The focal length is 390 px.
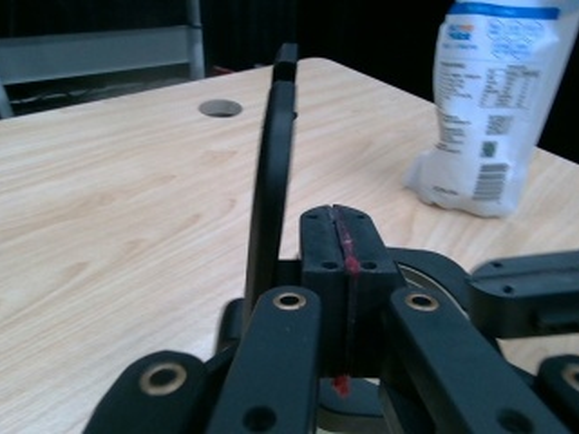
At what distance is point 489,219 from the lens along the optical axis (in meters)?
0.330

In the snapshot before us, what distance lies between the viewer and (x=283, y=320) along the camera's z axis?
6.4cm

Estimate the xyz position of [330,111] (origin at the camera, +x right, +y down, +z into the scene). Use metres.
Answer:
(0.049, -0.127, 0.470)

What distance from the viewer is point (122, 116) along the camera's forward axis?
1.348 ft

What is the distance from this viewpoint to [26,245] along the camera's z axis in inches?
10.27

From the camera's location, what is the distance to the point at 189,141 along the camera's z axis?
38.3cm

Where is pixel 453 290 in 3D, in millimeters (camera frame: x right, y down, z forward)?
(63, 28, 151)

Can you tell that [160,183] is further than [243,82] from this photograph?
No

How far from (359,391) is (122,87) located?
172.4 cm

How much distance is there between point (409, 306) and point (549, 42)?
0.274m

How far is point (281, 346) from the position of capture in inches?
2.29

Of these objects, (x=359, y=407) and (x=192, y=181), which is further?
(x=192, y=181)

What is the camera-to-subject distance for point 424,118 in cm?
48.0

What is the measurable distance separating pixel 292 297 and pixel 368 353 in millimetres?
24

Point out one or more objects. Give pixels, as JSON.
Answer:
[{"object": "lid", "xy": [272, 181]}]

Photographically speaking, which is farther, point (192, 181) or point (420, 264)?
point (192, 181)

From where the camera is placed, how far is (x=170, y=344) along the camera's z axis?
0.215 metres

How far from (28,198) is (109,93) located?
1.437 meters
